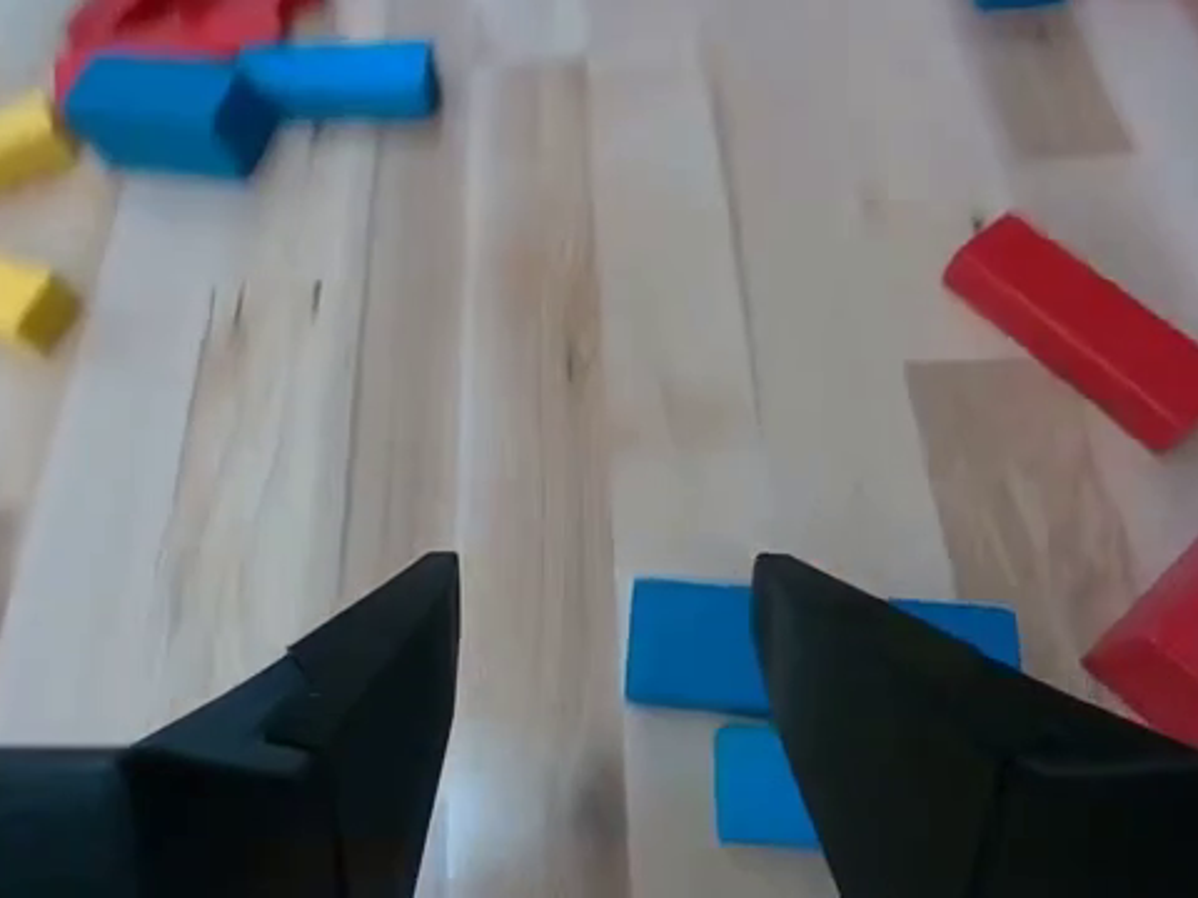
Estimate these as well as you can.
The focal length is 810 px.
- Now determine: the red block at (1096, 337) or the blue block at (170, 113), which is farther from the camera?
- The blue block.
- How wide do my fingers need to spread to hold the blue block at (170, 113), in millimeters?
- About 38 millimeters.
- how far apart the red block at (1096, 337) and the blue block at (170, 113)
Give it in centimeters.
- About 29.4 centimeters.
